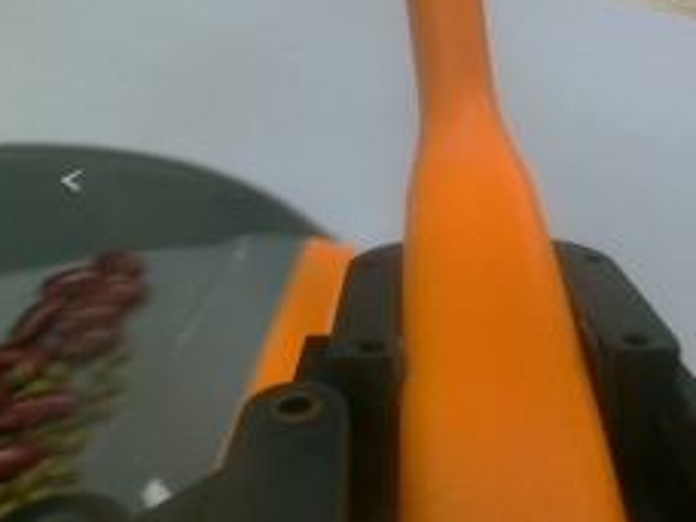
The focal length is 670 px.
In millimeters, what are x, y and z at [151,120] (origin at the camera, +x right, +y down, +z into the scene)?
(-75, -54, 265)

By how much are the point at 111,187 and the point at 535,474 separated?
184mm

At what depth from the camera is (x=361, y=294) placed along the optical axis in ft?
0.305

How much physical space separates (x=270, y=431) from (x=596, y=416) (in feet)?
0.120

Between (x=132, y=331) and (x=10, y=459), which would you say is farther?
(x=132, y=331)

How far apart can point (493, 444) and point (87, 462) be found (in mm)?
106

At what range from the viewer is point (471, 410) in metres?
0.074

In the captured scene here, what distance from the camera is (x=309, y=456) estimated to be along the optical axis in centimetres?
6.4

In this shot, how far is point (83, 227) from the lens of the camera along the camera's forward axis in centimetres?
20.7

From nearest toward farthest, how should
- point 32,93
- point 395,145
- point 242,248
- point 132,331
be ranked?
point 132,331
point 242,248
point 395,145
point 32,93

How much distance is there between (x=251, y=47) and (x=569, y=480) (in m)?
0.289

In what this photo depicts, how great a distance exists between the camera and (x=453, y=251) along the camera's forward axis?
0.094 meters

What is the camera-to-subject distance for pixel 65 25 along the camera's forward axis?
34.2cm

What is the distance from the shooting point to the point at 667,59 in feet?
0.985

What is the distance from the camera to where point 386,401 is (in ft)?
0.257

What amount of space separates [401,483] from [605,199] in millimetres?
169

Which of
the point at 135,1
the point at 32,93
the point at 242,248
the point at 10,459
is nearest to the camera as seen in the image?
the point at 10,459

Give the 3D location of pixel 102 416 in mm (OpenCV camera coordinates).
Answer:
(-55, 35, 156)

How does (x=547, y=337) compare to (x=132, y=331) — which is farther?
(x=132, y=331)

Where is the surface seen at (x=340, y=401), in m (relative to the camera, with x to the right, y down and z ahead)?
(-0.001, 0.015, 0.072)

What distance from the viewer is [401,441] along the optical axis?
77mm

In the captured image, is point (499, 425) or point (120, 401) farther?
point (120, 401)

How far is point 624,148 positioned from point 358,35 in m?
0.150
